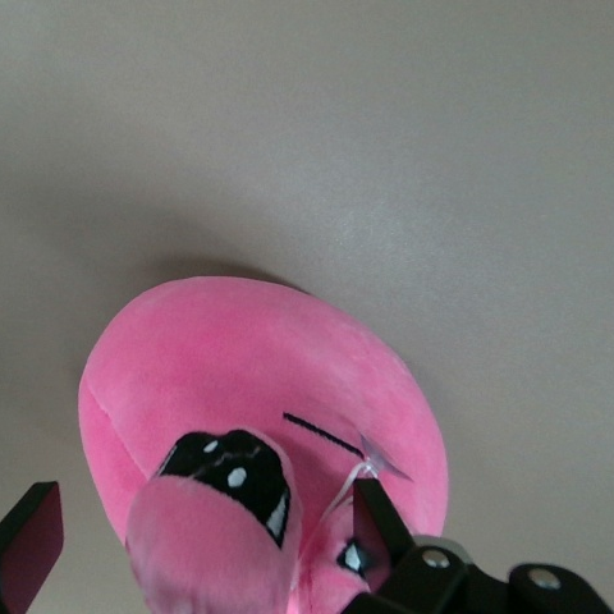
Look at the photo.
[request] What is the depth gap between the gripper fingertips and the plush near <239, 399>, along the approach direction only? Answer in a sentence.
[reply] The fingertips would draw even with the plush near <239, 399> after a forward move of 3.0 centimeters.
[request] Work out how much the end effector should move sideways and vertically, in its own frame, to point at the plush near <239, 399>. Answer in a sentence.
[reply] To center the plush near <239, 399> on the tool axis, the gripper moves 1.1 centimeters to the right and 2.2 centimeters up.
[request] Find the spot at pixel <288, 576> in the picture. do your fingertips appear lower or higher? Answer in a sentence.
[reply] In the picture, the fingertips appear higher than the spot at pixel <288, 576>.
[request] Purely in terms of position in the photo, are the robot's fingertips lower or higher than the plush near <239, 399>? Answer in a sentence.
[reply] The robot's fingertips are lower in the photo.
